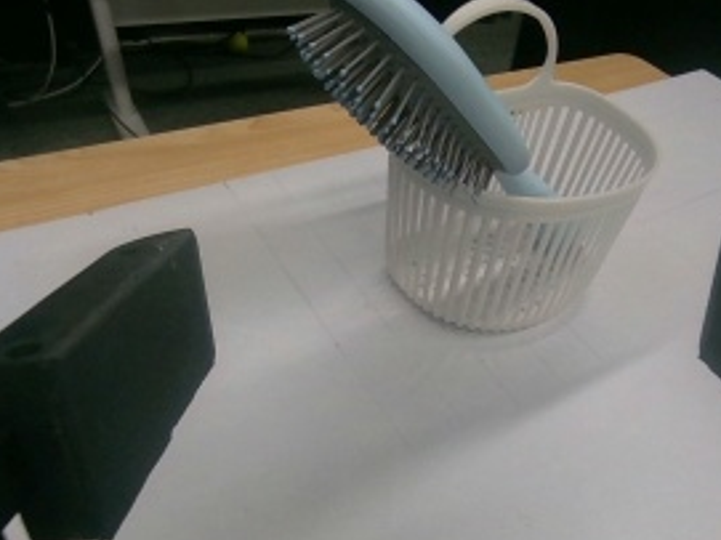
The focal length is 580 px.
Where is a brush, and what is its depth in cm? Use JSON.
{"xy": [384, 54], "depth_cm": 18.9}
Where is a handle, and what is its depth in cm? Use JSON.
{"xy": [496, 3], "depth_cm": 26.8}
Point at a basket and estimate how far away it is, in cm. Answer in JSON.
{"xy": [496, 254], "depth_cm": 26.5}
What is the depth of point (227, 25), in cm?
184.8
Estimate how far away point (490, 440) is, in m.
0.27
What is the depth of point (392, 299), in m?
0.32
